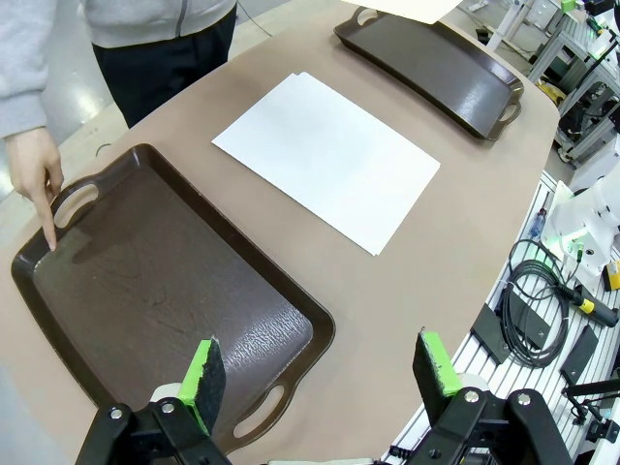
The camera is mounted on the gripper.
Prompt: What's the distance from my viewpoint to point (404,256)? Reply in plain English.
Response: The camera sees point (404,256) at a depth of 484 mm.

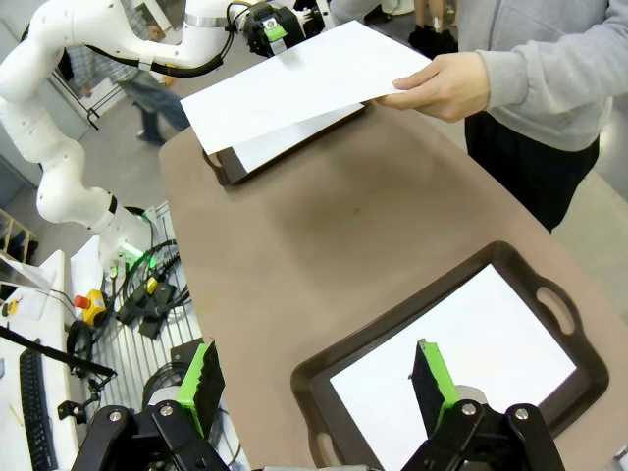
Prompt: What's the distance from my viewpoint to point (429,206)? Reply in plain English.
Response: The camera sees point (429,206) at a depth of 594 mm.

